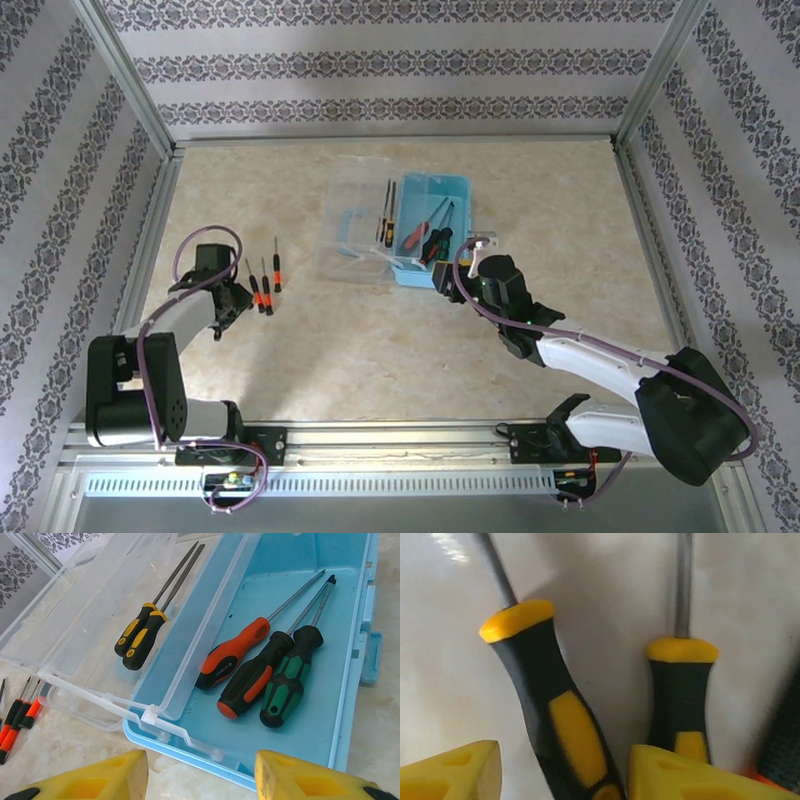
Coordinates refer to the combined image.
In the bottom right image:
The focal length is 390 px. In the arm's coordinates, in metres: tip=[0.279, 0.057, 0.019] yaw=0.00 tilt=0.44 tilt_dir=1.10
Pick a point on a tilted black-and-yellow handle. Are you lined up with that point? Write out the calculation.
Tilted black-and-yellow handle: at (564, 736)
Going straight down, the gripper lands at: (565, 762)
Gap right in the image ~ -0.002 m
Gap up in the image ~ 0.009 m
Image right, in the arm's axes = (cos(yaw), sin(yaw)) = (cos(0.00), sin(0.00)) = (1.000, 0.000)
Image up, in the arm's axes = (-sin(yaw), cos(yaw)) = (0.000, 1.000)
Move = gap right * image right + gap up * image up = -0.002 * (1.000, 0.000) + 0.009 * (0.000, 1.000) = (-0.002, 0.009) m
New position = tip + move = (0.279, 0.057) + (-0.002, 0.009) = (0.277, 0.066) m
Distance to move = sqrt((-0.002)**2 + 0.009**2) = 0.009 m
Lined up (within 0.02 m)? 0.009 < 0.02, so yes
